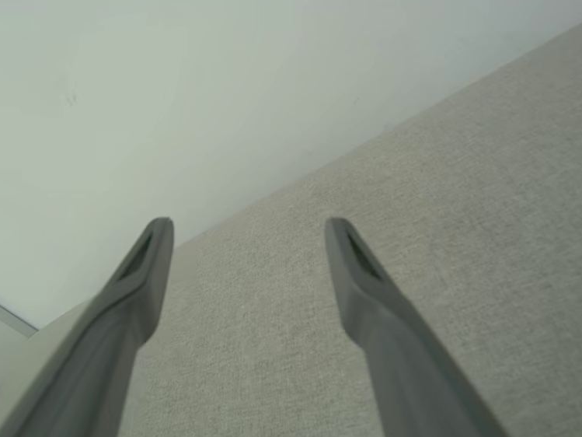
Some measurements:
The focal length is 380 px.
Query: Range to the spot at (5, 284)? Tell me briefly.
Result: Roughly 0.881 m.
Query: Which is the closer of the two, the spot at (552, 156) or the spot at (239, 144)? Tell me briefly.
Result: The spot at (552, 156), I think.
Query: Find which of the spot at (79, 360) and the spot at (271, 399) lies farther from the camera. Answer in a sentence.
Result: The spot at (271, 399) is farther.
